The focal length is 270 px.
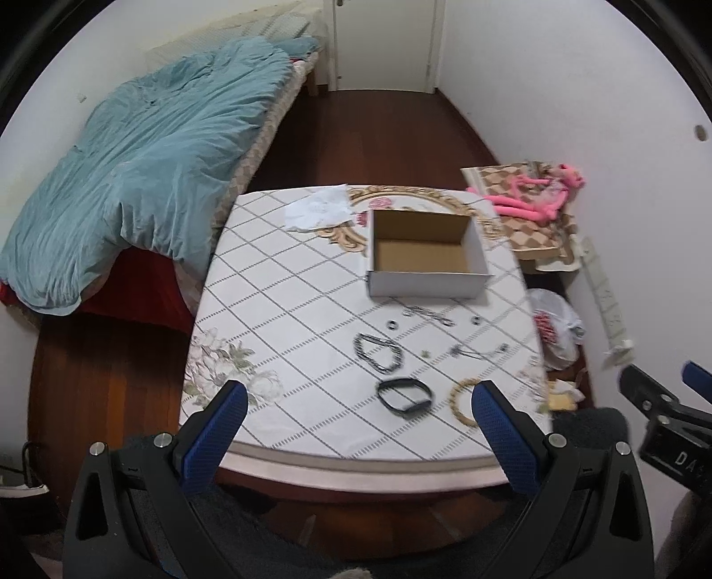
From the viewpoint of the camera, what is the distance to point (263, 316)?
1.311 feet

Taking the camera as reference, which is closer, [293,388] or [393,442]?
[393,442]

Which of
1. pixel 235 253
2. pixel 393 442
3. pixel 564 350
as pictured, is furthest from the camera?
pixel 564 350

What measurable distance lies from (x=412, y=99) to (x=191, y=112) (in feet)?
6.194

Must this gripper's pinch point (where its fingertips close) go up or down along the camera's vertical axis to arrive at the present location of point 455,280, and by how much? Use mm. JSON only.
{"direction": "up", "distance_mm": 66}

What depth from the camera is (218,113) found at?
529 millimetres

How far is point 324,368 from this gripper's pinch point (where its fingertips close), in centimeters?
24.5

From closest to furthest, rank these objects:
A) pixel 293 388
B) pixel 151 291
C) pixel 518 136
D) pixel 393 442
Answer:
pixel 393 442 < pixel 293 388 < pixel 151 291 < pixel 518 136

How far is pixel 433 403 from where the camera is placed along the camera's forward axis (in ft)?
1.118

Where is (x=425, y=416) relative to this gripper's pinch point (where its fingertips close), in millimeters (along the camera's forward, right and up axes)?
(202, 90, -116)

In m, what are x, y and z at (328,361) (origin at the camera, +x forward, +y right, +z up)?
(0.369, -0.041, -0.081)

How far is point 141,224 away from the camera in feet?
1.155

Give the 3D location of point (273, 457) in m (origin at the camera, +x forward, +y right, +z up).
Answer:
(0.306, -0.111, -0.203)

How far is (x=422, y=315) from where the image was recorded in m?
0.401

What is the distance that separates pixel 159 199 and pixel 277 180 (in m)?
0.953

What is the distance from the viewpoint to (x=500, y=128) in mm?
1101

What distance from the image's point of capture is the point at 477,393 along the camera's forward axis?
0.347ft

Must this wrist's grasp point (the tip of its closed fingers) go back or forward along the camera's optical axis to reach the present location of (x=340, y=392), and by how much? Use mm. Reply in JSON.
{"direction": "forward", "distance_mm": 219}

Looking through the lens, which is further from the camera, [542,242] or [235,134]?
[542,242]

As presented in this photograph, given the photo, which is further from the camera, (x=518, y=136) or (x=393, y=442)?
(x=518, y=136)

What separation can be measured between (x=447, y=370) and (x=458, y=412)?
0.203 feet

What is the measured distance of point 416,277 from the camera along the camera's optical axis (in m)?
0.362

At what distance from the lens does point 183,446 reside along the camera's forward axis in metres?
0.063

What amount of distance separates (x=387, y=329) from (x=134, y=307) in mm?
674

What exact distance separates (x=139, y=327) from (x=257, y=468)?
975 mm

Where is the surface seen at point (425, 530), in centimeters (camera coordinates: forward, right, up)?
(56.5, 19.4, -65.4)

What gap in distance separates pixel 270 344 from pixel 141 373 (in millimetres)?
845
